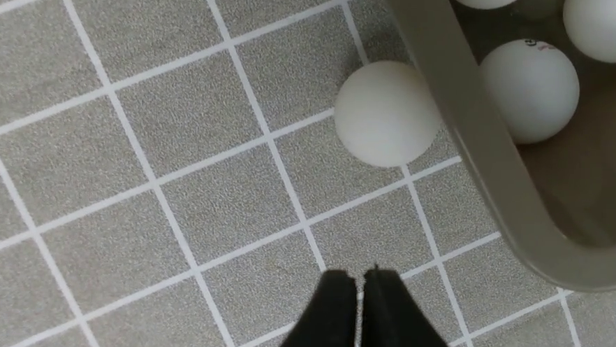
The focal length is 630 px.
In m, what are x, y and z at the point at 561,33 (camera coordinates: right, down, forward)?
(0.106, -0.059, 0.259)

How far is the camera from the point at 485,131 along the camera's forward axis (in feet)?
0.559

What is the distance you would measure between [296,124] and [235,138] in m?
0.025

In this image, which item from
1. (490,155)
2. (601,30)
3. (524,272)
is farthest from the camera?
(524,272)

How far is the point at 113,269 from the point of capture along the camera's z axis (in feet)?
0.830

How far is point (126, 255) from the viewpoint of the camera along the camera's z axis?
0.829 ft

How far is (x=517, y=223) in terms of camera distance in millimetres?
176

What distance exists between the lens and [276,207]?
257 mm

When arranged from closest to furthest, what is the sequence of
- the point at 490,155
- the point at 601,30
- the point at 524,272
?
the point at 490,155 < the point at 601,30 < the point at 524,272

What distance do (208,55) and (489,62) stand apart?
110 mm

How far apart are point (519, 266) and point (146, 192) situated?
0.162 m

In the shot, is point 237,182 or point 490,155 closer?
point 490,155

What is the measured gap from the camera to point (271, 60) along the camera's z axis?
24.5cm

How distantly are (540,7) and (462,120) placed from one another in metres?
0.116

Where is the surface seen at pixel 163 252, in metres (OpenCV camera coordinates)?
(-0.057, 0.031, 0.254)

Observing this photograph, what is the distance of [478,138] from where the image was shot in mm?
171

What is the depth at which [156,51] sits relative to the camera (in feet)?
0.785

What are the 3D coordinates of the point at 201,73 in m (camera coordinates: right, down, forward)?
(-0.040, -0.038, 0.243)

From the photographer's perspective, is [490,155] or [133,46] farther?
[133,46]

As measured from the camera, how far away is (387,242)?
26.6 centimetres

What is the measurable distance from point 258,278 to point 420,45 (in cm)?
13.3

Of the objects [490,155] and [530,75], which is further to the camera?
[530,75]

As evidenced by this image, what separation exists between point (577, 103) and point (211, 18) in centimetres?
15.6
